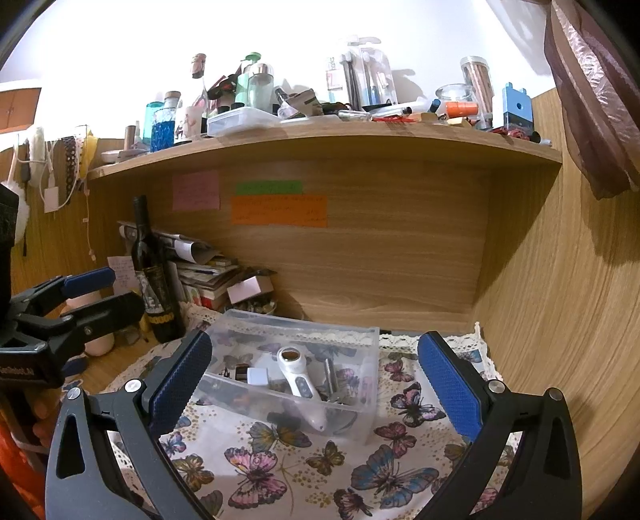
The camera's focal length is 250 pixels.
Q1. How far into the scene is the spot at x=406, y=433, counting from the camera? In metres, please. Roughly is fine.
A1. It's 0.25 m away.

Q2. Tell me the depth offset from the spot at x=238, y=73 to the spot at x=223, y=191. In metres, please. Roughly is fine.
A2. By about 0.16 m.

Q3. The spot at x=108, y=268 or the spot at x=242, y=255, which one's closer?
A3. Pretty sure it's the spot at x=108, y=268.

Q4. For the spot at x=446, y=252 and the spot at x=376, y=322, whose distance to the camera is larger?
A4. The spot at x=376, y=322 is farther.

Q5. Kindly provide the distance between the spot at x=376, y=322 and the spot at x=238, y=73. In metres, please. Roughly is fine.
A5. The distance is about 0.57 m.

